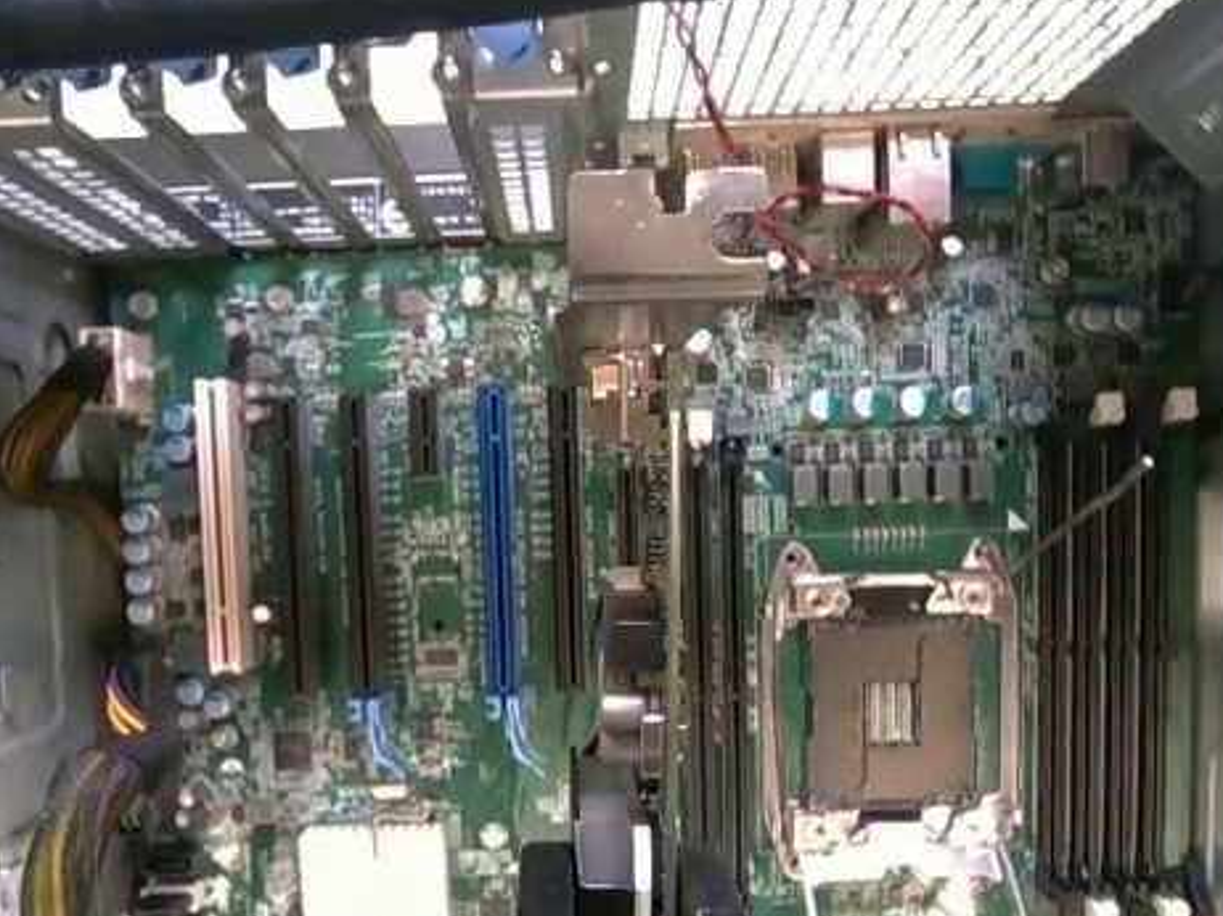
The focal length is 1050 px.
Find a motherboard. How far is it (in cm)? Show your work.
Position in the image: (403, 522)
Opposite edges: (128, 589), (1187, 589)
Size in the image = 1187 − 128 = 1059 px
True size ≈ 31.6 cm
Depth = focal length × true size ÷ size in the image = 1050 × 31.6 ÷ 1059 = 31.3 cm
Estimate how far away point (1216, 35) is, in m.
0.211
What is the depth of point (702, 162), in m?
0.292
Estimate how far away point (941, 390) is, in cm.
30.5
